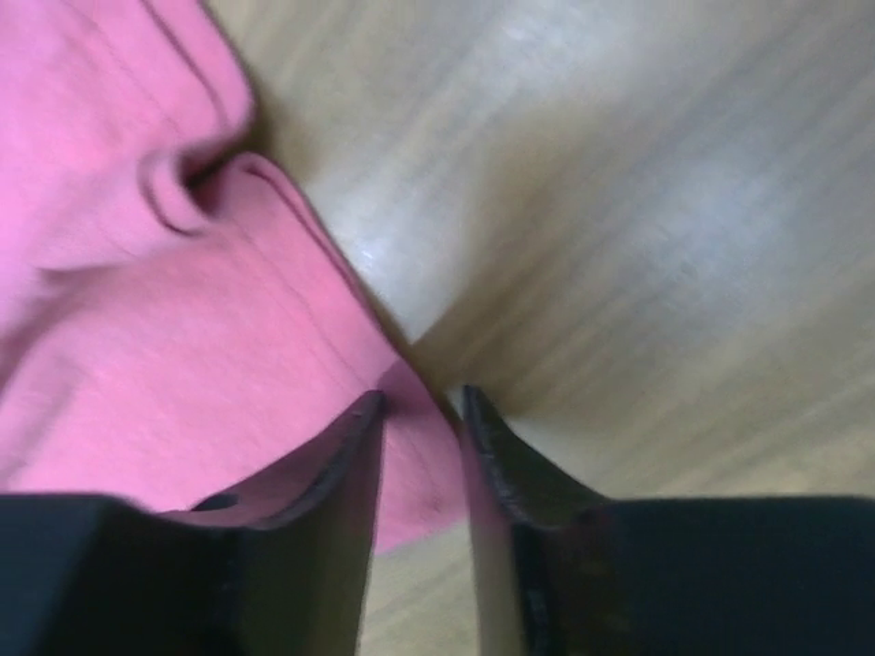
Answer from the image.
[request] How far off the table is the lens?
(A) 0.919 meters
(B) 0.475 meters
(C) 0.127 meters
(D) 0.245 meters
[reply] (C) 0.127 meters
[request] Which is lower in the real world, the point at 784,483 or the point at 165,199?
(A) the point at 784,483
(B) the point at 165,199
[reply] (A) the point at 784,483
